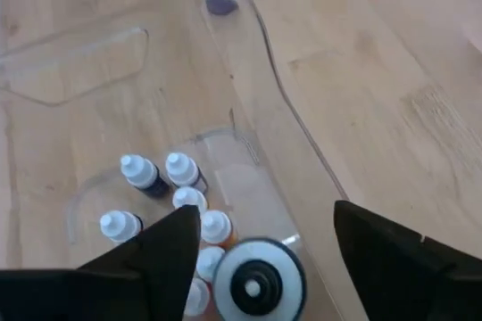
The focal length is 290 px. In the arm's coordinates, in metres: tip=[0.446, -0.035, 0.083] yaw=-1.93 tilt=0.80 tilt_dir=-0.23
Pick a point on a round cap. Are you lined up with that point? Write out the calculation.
Round cap: at (216, 223)
Spot straight below the gripper: (274, 248)
Error right in the image ≈ -0.032 m
Error up in the image ≈ 0.008 m
Image right, in the arm's axes = (cos(yaw), sin(yaw)) = (cos(-1.93), sin(-1.93)) = (-0.352, -0.936)
Image up, in the arm's axes = (-sin(yaw), cos(yaw)) = (0.936, -0.352)
Move = error right · image right + error up · image up = -0.032 · (-0.352, -0.936) + 0.008 · (0.936, -0.352) = (0.019, 0.027) m
Goal = tip + move = (0.446, -0.035) + (0.019, 0.027) = (0.465, -0.008) m
Distance to move = √(0.019² + 0.027²) = 0.033 m
Lined up (within 0.02 m)? 0.033 ≥ 0.02, so no
